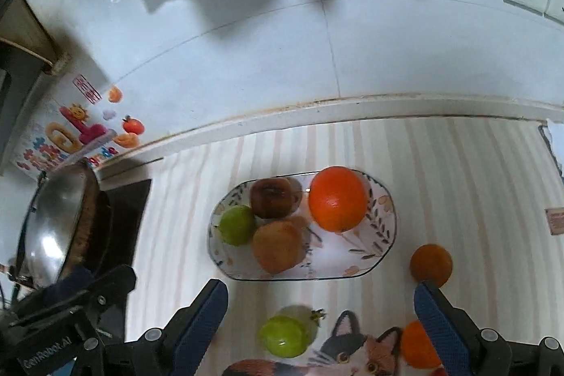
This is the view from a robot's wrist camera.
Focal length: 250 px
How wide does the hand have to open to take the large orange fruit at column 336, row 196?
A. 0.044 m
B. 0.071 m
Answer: B
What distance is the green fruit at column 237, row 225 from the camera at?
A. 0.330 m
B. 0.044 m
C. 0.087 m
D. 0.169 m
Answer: A
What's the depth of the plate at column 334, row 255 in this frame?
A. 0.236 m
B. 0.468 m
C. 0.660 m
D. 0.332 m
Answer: D
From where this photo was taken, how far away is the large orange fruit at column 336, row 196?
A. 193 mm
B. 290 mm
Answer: B
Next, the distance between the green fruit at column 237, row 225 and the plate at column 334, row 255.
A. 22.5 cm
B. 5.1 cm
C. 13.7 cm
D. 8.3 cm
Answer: C
